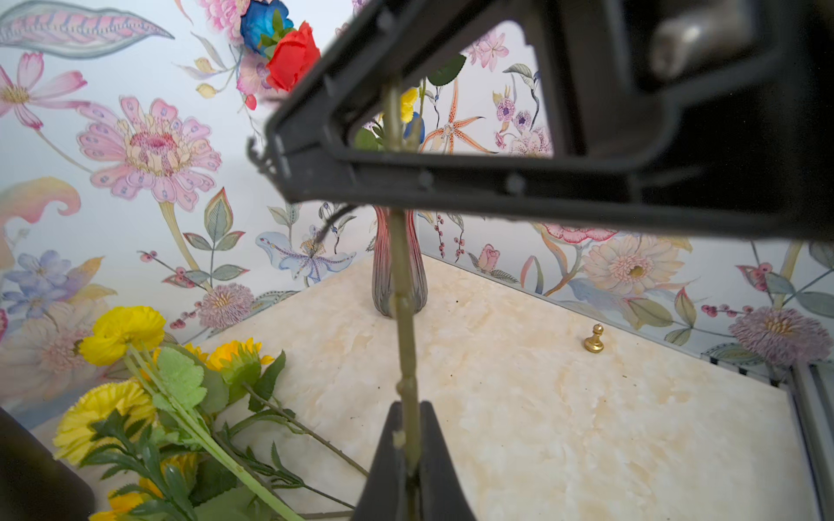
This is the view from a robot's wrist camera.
Q1. the ruffled yellow flower at [126, 326], width
Measure in centimeters. Just the number.
A1. 5

Q2. Say which is nearer to the lens: the wallpaper at [731, 301] or the ruffled yellow flower at [126, 326].
A2. ruffled yellow flower

Q3. Along the viewing direction, how far away is the pink vase? Measure in centimeters. Just the number.
A3. 50

Q4. If you measured straight from the yellow pompom flower at [123, 503] to the gold pawn at [595, 346] with a ruler, what would you get? Measure in centimeters. Just the number.
A4. 55

